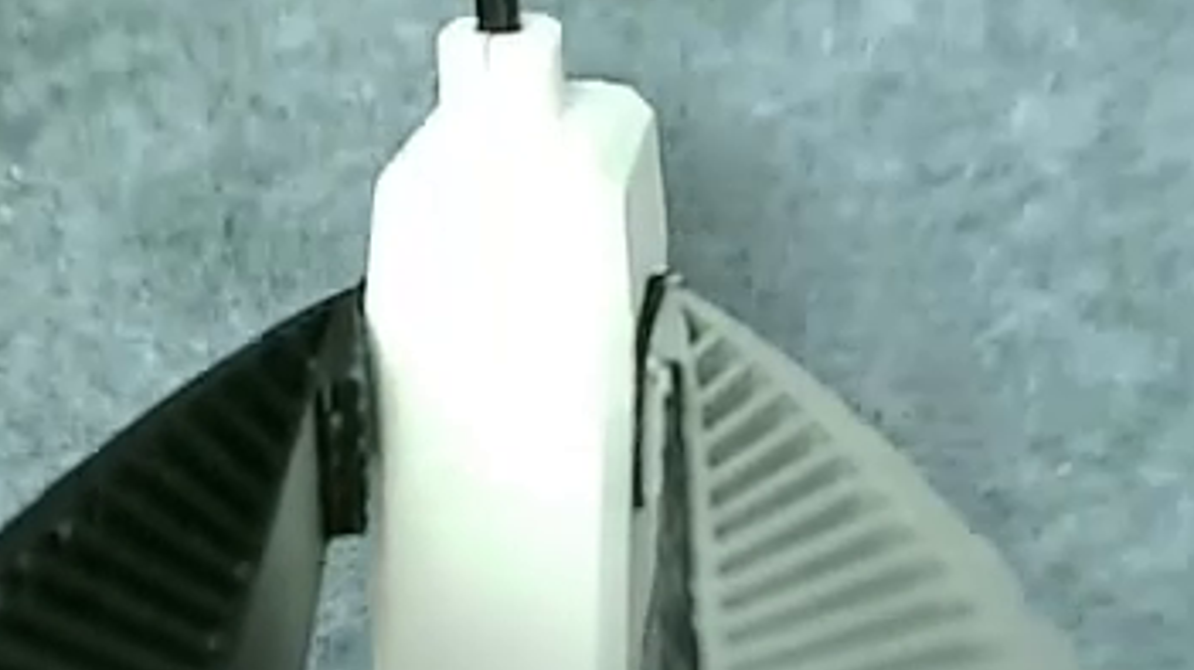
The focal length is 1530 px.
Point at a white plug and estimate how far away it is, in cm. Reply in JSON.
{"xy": [511, 399], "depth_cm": 12.6}
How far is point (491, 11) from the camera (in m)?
0.126
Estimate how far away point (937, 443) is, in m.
0.170
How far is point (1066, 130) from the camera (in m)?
0.153
